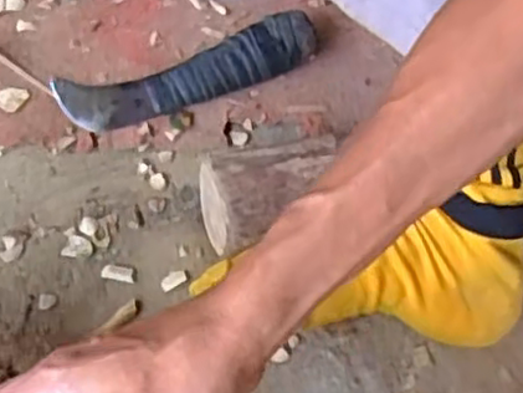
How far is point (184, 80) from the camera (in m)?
0.628
